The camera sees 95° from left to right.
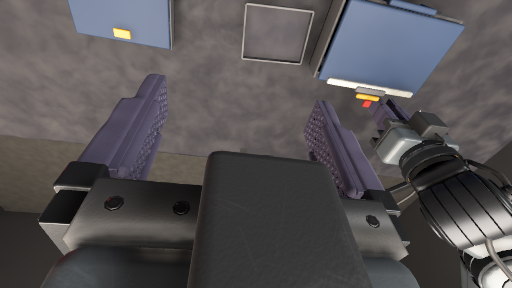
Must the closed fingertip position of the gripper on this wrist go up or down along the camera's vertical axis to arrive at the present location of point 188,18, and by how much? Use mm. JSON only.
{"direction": "up", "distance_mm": 165}

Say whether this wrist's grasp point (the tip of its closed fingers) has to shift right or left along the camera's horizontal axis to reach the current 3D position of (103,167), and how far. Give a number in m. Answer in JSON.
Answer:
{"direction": "left", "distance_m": 0.044}

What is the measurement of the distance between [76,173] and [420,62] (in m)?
0.435

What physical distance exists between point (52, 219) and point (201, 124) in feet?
1.416

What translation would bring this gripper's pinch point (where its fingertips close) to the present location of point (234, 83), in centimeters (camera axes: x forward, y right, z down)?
(27.5, -3.0, -8.6)

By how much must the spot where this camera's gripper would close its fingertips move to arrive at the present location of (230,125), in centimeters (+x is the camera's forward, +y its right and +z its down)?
(34.0, -4.5, -1.4)

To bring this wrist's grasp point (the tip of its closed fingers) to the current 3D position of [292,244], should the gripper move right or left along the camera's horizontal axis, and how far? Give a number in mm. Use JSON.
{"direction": "right", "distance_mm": 16}

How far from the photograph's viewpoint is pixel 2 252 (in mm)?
1695

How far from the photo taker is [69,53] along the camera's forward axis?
1.252 feet

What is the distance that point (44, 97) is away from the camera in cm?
43.2

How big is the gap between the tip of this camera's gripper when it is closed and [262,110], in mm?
322

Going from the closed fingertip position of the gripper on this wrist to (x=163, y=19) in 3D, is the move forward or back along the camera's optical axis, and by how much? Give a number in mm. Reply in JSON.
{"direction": "forward", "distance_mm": 168}

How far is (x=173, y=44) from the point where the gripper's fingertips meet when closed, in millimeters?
271

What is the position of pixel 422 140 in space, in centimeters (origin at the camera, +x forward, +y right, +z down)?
(31.3, 22.3, -0.5)

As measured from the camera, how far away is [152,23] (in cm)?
32.7

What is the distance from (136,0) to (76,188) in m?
0.325

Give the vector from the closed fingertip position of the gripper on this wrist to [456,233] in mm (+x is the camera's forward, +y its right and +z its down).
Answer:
(88, 218, 118)

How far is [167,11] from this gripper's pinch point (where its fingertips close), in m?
0.250

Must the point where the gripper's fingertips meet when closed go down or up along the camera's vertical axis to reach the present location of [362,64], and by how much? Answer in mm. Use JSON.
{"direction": "up", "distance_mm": 95}

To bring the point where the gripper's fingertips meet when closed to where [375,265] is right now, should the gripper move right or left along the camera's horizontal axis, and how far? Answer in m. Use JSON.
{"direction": "right", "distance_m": 0.043}
